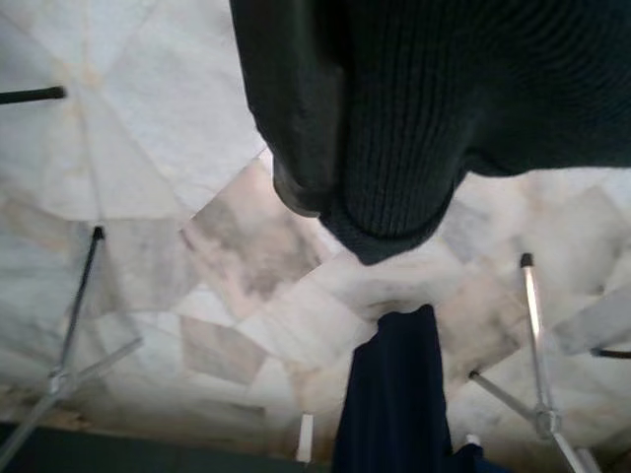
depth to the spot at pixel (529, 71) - 0.063 m
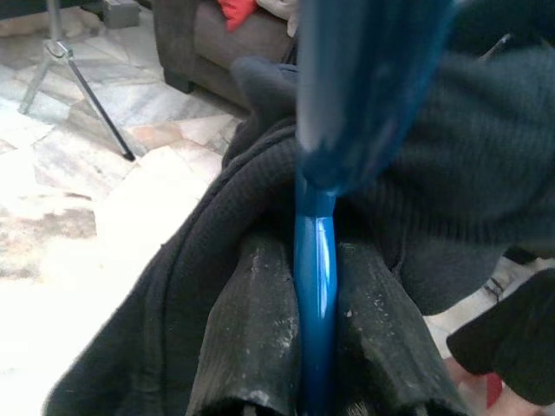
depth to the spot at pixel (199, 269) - 0.092 m
